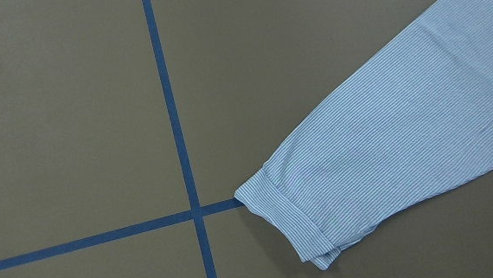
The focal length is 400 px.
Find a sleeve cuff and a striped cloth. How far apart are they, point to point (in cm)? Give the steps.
Sleeve cuff: at (259, 195), depth: about 41.4 cm
Striped cloth: at (401, 134), depth: about 42.2 cm
Difference across the image: about 16.2 cm
Depth difference = 42.2 - 41.4 = 0.8 cm
Straight-line distance = sqrt(difference across the image^2 + depth difference^2) = sqrt(16.2^2 + 0.8^2) = 16.2 cm
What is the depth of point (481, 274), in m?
0.385
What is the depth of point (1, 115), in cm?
47.2
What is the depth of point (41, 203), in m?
0.443
